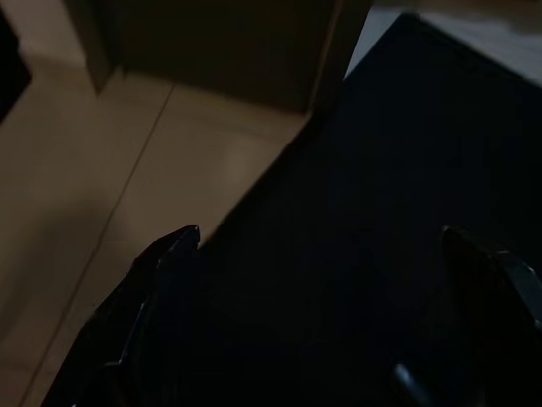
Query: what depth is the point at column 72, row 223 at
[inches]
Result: It's about 34.6 in away.
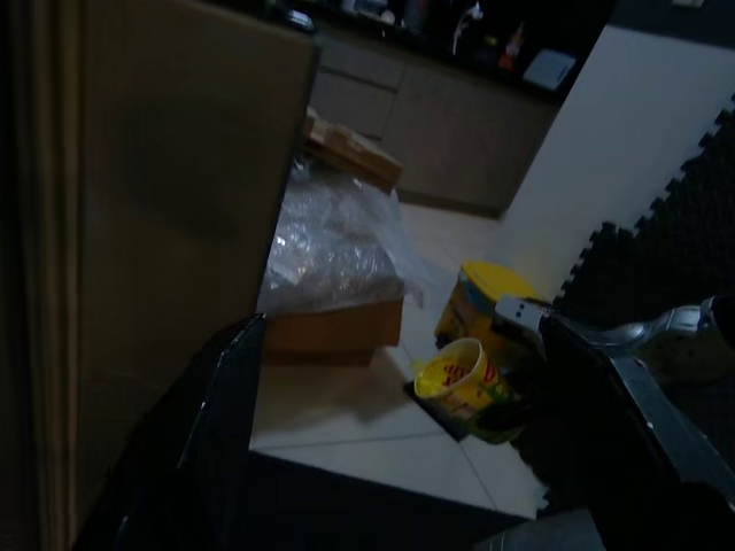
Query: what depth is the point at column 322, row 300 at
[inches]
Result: It's about 38.1 in away.
